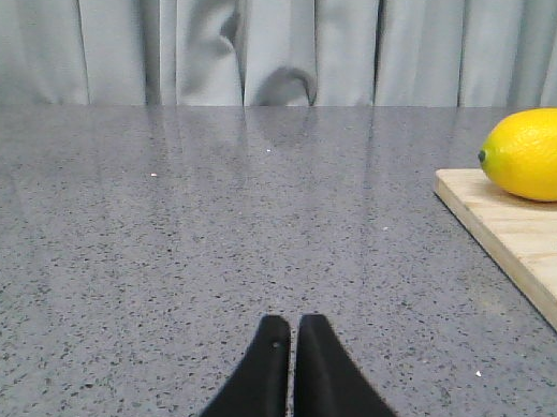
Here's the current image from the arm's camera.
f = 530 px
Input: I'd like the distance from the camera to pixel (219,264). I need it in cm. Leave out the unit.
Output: 32
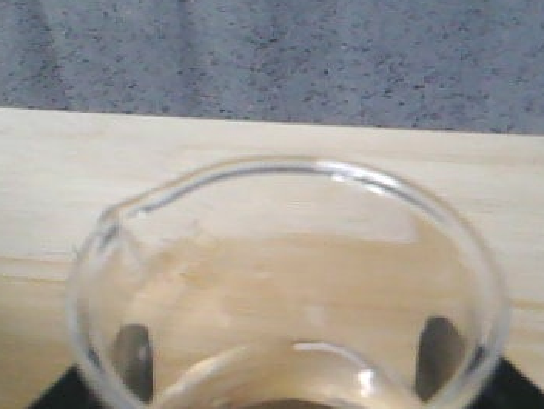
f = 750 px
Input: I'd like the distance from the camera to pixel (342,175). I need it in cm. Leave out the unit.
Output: 11
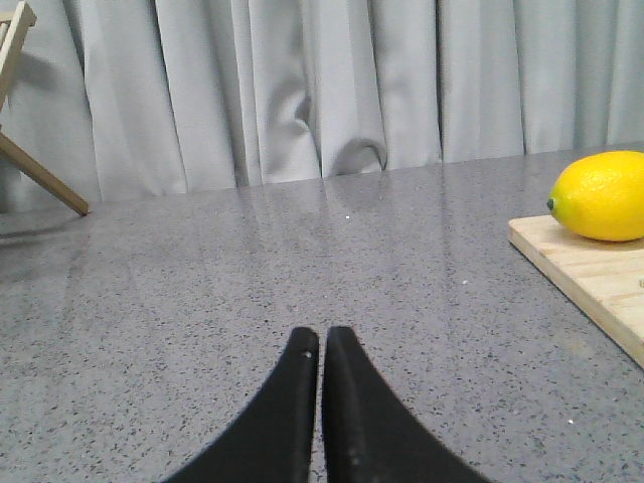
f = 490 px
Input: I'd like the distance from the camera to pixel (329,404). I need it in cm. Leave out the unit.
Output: 10
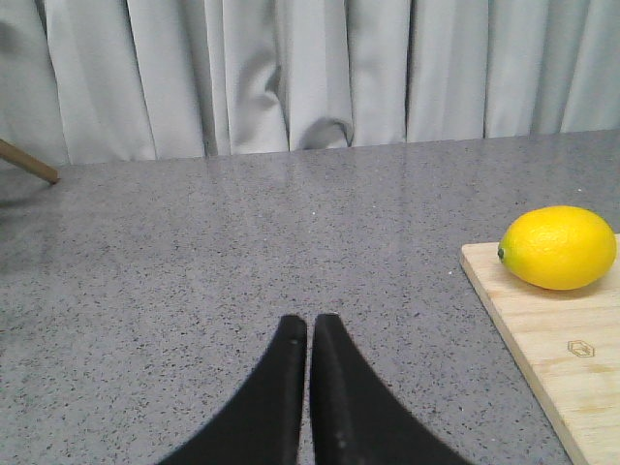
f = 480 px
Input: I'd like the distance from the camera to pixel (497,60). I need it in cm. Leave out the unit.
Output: 71
